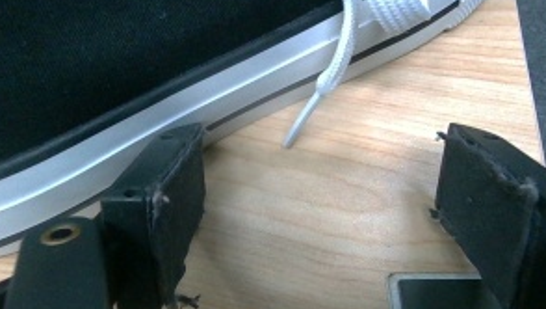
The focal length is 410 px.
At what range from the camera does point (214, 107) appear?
0.349 feet

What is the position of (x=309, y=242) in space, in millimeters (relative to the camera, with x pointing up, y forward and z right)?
(-25, 114, 10)

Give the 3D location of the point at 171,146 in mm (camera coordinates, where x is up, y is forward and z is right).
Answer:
(2, 90, -22)

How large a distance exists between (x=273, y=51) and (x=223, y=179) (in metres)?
0.043

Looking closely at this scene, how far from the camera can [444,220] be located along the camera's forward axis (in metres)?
0.109

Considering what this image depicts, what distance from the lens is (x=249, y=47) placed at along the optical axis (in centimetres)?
10.1

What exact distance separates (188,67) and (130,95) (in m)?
0.015

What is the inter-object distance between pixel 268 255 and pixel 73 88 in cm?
6.5

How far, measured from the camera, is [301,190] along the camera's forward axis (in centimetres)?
12.1

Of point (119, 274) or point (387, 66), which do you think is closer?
point (119, 274)

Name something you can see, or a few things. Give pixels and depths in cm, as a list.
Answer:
- sneaker (77, 53): 8.1 cm

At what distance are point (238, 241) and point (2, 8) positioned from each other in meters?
0.077

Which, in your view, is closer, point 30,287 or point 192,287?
point 30,287

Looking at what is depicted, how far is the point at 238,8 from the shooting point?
3.71 inches

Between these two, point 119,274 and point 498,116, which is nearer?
point 119,274

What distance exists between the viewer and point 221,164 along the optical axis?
12.6 cm

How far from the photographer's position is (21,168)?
85 mm

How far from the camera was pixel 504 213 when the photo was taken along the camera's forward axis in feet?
0.236
